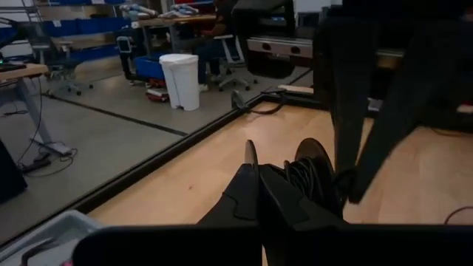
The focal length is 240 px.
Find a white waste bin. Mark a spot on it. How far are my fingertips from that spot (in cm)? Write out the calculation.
Where the fingertips would meet: at (260, 176), depth ~ 11.0 cm
White waste bin: at (178, 63), depth ~ 266.3 cm
Ahead = object depth - fingertip depth = 266.3 - 11.0 = 255.3 cm
Right of the fingertips ~ -67.5 cm
Down from the fingertips ~ -82.0 cm
Distance = sqrt(ahead**2 + right**2 + down**2) = sqrt(255.3**2 + (-67.5)**2 + (-82.0)**2) = 276.5 cm
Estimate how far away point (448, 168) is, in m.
0.387
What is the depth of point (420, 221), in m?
0.297
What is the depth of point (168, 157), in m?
0.449
